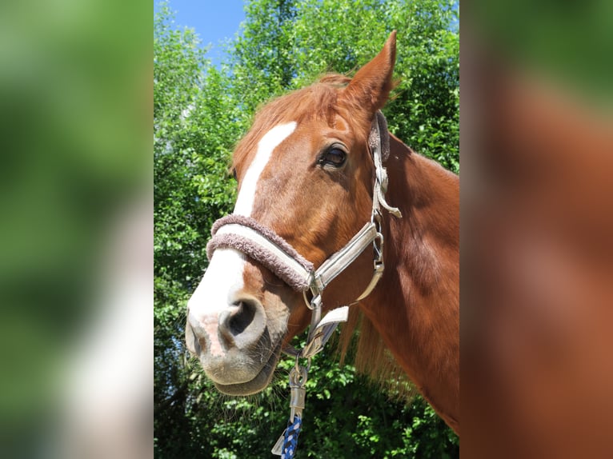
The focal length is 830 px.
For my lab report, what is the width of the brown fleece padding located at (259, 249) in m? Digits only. 0.06
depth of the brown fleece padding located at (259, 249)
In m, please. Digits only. 1.43
